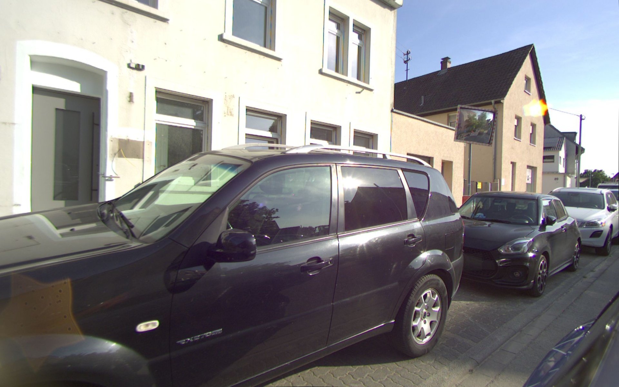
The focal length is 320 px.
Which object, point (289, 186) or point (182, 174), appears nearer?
point (289, 186)

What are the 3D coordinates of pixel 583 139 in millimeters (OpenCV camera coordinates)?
(31126, -5404, 35816)

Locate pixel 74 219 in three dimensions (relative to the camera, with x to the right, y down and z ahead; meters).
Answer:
(-1.38, 0.17, 1.91)

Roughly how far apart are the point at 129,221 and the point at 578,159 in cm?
4761

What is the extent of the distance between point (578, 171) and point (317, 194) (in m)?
46.5

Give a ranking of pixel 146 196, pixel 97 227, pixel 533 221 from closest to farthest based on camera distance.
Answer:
pixel 97 227 < pixel 146 196 < pixel 533 221

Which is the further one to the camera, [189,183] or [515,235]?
[515,235]

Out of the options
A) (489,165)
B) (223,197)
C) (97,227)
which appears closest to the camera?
(223,197)

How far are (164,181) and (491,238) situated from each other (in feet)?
14.7

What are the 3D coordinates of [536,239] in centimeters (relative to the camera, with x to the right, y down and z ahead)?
(336, 69, 465)

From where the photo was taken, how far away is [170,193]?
1.97 metres

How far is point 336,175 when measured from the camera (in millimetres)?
2251

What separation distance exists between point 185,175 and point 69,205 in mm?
904

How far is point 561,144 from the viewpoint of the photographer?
31.6 meters

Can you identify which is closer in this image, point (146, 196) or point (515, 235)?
point (146, 196)

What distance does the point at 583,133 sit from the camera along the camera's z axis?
118 ft

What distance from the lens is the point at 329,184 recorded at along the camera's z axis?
2272mm

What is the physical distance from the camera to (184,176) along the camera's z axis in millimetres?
2236

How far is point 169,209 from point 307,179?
929 mm

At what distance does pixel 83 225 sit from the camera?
1771 mm

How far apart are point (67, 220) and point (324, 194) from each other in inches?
63.1

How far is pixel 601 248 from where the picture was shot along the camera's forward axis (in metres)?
7.97

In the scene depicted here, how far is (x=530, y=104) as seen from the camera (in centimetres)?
1993
